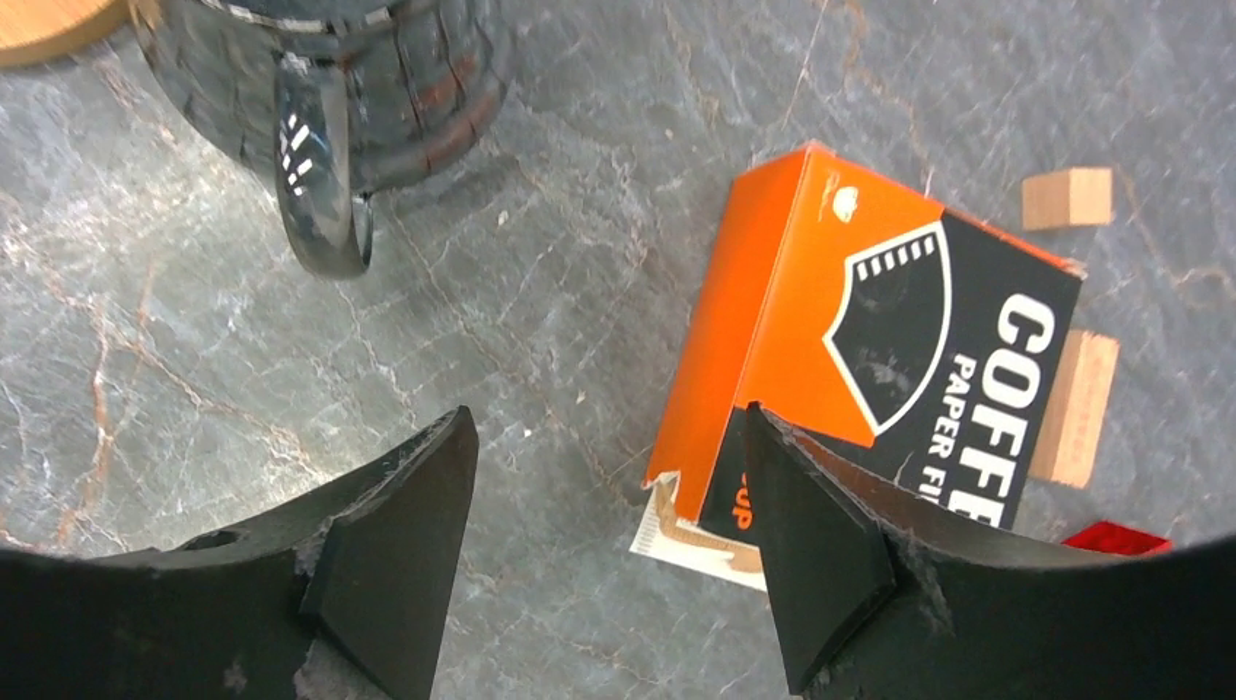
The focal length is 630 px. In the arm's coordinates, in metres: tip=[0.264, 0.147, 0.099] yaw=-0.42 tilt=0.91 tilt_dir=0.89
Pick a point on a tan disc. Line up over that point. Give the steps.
Tan disc: at (40, 35)
Spot straight below the gripper: (536, 391)
Gap right in the picture ≈ -0.146 m
Gap up in the picture ≈ 0.108 m
Picture right, in the arm's axes = (cos(yaw), sin(yaw)) = (cos(-0.42), sin(-0.42)) = (0.913, -0.408)
Picture up, in the arm's axes = (-sin(yaw), cos(yaw)) = (0.408, 0.913)
Move = gap right * picture right + gap up * picture up = -0.146 * (0.913, -0.408) + 0.108 * (0.408, 0.913) = (-0.089, 0.158) m
New position = tip + move = (0.264, 0.147) + (-0.089, 0.158) = (0.175, 0.305) m
Distance to move = sqrt((-0.089)^2 + 0.158^2) = 0.181 m
Lined up already (within 0.02 m)? 0.181 >= 0.02, so no
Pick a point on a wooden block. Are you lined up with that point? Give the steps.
Wooden block: at (1066, 448)
Spot straight below the gripper: (536, 391)
Gap right in the picture ≈ 0.253 m
Gap up in the picture ≈ -0.034 m
Picture right, in the arm's axes = (cos(yaw), sin(yaw)) = (cos(-0.42), sin(-0.42)) = (0.913, -0.408)
Picture up, in the arm's axes = (-sin(yaw), cos(yaw)) = (0.408, 0.913)
Move = gap right * picture right + gap up * picture up = 0.253 * (0.913, -0.408) + (-0.034) * (0.408, 0.913) = (0.217, -0.134) m
New position = tip + move = (0.264, 0.147) + (0.217, -0.134) = (0.481, 0.013) m
Distance to move = sqrt(0.217^2 + (-0.134)^2) = 0.255 m
Lined up (within 0.02 m)? 0.255 >= 0.02, so no
